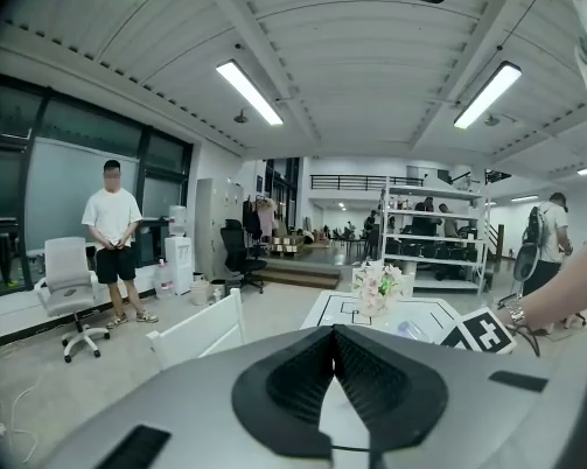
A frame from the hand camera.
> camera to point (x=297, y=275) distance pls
3.31 m.
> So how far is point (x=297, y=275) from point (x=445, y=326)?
2.97 m.
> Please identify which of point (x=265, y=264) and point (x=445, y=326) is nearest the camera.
Point (x=445, y=326).
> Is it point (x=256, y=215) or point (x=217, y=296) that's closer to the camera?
Point (x=217, y=296).
